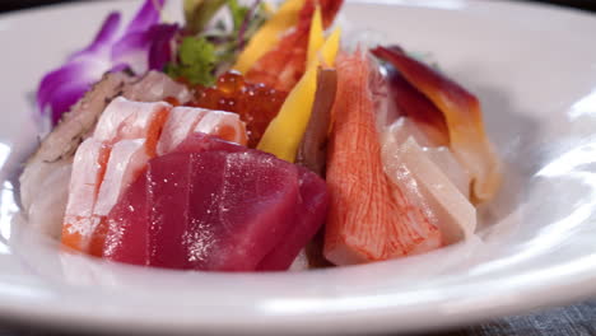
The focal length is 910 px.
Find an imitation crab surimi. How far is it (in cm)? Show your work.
Location: (366, 182)
Opposite edges: (340, 57), (383, 259)
Apparent size = sqrt((383 - 340)^2 + (259 - 57)^2) = 207 px
Real size: about 6.0 cm
Distance = focal length * real size / apparent size = 910 * 6.0 / 207 = 26.4 cm
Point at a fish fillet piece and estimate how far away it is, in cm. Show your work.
Location: (215, 209)
Opposite edges: (108, 222), (325, 199)
Apparent size = sqrt((325 - 108)^2 + (222 - 199)^2) = 218 px
Real size: about 5.9 cm
Distance = focal length * real size / apparent size = 910 * 5.9 / 218 = 24.6 cm
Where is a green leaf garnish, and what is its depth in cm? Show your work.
Location: (195, 61)
Opposite edges: (189, 82), (203, 37)
Apparent size = sqrt((203 - 189)^2 + (82 - 37)^2) = 47 px
Real size: about 1.8 cm
Distance = focal length * real size / apparent size = 910 * 1.8 / 47 = 34.9 cm
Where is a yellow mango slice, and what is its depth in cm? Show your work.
Location: (298, 107)
Opposite edges: (274, 154), (338, 29)
Apparent size = sqrt((338 - 274)^2 + (154 - 29)^2) = 140 px
Real size: about 4.3 cm
Distance = focal length * real size / apparent size = 910 * 4.3 / 140 = 27.9 cm
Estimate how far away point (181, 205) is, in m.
0.246
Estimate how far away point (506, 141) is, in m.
0.341
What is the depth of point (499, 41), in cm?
39.6
